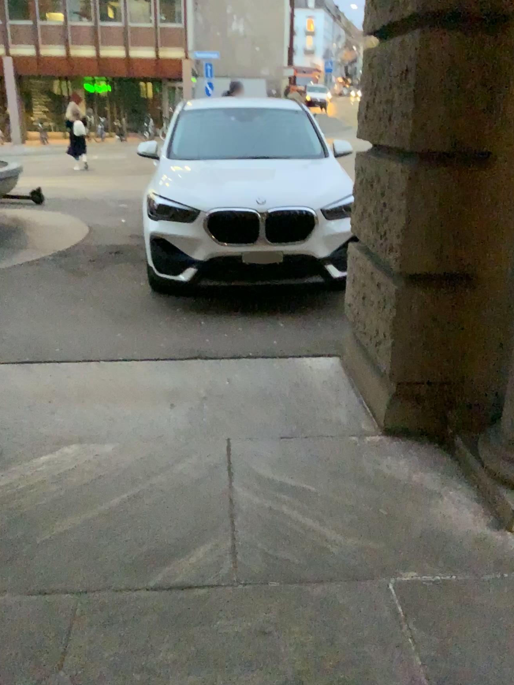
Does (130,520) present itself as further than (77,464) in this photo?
No

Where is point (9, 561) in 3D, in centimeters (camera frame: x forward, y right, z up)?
(212, -82, -73)

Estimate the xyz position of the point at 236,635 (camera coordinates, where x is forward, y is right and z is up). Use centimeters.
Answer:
(184, -6, -84)

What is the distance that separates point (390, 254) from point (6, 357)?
248cm

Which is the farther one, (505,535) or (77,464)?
(77,464)

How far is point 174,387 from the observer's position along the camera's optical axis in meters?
3.51

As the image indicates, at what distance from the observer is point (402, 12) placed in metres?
2.53

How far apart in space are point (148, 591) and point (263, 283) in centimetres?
323

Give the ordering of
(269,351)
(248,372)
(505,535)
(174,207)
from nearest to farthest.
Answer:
1. (505,535)
2. (248,372)
3. (269,351)
4. (174,207)

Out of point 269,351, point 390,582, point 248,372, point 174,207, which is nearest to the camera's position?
point 390,582

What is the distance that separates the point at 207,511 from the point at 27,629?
2.46ft

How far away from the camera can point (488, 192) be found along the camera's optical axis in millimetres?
2603

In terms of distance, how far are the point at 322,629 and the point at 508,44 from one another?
2211 mm

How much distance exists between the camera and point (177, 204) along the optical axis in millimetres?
4745

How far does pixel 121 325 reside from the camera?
14.9ft

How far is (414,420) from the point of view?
296cm

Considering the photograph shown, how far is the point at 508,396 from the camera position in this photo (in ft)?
8.16

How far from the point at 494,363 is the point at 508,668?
1402 mm

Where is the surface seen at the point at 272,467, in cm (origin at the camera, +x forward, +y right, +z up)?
(271, 7, -53)

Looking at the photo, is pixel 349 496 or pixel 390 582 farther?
pixel 349 496

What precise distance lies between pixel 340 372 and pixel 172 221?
1906mm

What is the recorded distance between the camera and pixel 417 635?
1.85 metres

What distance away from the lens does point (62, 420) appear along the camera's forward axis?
311 cm
